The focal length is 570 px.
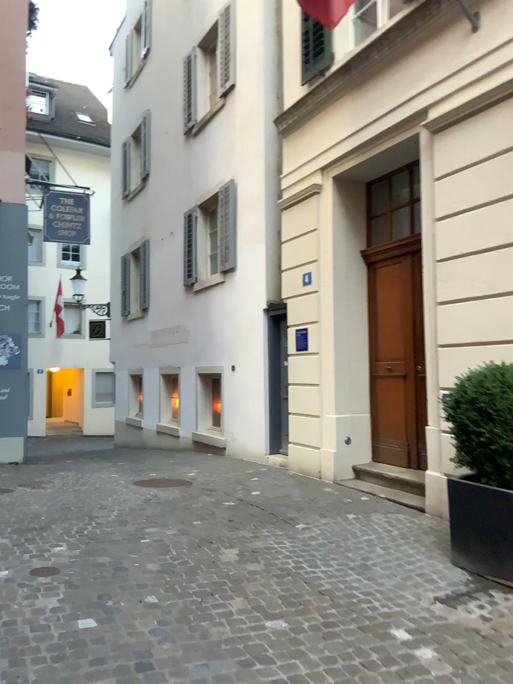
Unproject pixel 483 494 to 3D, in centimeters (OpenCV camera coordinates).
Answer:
(147, 103, 367)

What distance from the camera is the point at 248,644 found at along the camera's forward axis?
2730 mm

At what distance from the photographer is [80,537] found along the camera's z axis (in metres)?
4.20

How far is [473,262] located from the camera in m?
4.76

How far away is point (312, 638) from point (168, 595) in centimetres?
88

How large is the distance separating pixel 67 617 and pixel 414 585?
6.84 feet

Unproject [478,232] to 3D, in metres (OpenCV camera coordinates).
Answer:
(1.84, -0.84, 4.70)

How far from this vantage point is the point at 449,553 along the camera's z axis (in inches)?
163

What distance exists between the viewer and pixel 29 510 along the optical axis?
4969 mm

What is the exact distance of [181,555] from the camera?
3932 millimetres

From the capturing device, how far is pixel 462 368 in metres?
4.82

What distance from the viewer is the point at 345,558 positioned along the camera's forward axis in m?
4.03

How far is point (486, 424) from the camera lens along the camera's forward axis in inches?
146

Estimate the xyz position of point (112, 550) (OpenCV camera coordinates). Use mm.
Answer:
(-992, 1495, 3943)
